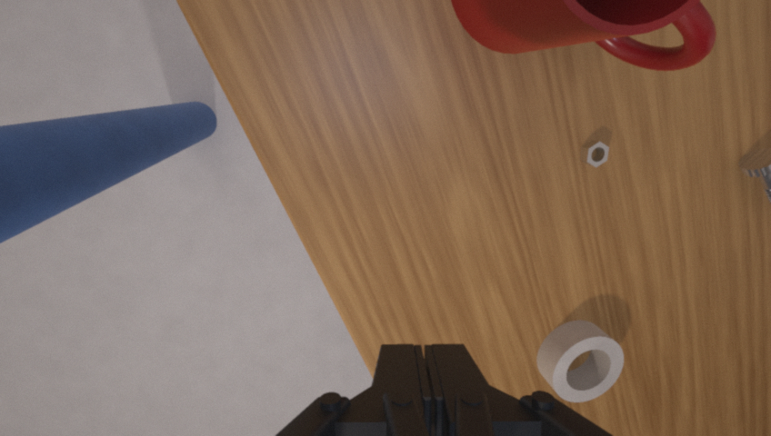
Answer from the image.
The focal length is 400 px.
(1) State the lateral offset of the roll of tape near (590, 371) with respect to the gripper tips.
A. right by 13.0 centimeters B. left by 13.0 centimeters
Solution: A
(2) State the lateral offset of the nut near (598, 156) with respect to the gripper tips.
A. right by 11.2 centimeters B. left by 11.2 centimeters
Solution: A
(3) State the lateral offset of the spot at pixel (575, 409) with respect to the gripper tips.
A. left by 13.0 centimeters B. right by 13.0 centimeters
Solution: B
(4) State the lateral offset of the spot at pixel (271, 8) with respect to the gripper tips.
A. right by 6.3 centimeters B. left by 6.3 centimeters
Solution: B
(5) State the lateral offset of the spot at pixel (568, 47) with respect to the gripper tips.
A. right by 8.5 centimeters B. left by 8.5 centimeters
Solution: A
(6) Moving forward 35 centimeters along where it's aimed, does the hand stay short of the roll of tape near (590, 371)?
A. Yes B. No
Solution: B
